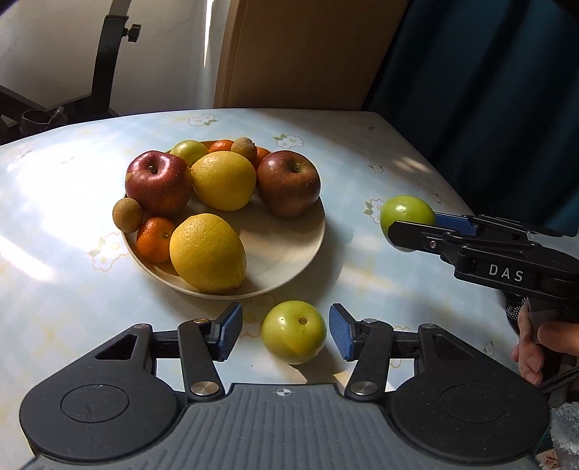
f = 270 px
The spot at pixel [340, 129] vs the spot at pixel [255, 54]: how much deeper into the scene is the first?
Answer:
about 78 millimetres
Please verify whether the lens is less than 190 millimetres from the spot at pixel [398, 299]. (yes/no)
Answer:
no
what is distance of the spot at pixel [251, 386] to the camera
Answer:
about 62 millimetres
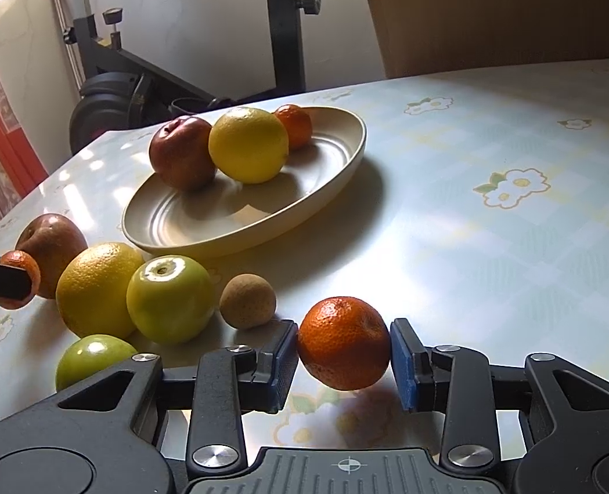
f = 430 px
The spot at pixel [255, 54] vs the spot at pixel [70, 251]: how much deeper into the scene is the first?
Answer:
about 882 millimetres
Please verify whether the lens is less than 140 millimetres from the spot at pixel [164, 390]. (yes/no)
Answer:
yes
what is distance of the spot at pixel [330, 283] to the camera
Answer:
about 228 millimetres
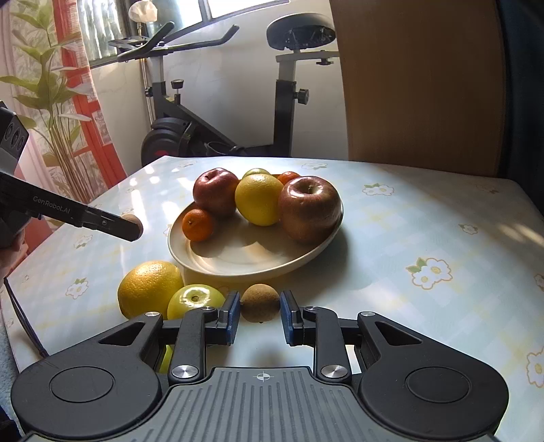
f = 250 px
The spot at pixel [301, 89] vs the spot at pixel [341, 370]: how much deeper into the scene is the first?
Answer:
about 652 millimetres
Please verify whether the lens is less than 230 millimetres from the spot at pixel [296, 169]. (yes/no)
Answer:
no
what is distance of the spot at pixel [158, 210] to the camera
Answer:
about 403 millimetres
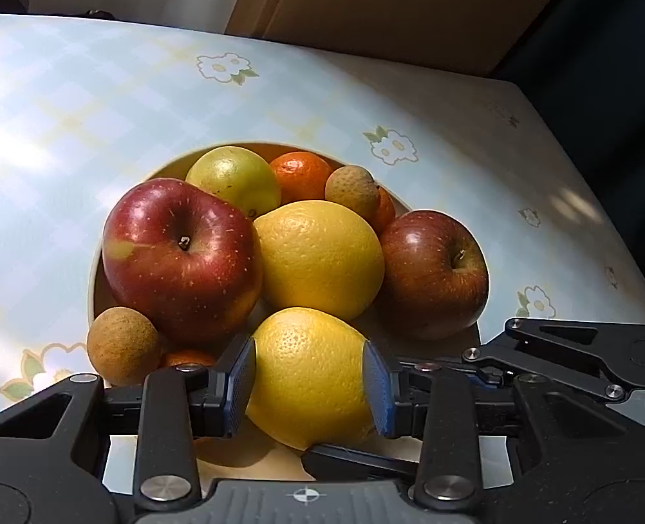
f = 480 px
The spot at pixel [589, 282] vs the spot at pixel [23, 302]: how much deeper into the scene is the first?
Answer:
about 203 millimetres
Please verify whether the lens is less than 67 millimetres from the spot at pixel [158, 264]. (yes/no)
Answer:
no
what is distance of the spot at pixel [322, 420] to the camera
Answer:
about 160 millimetres
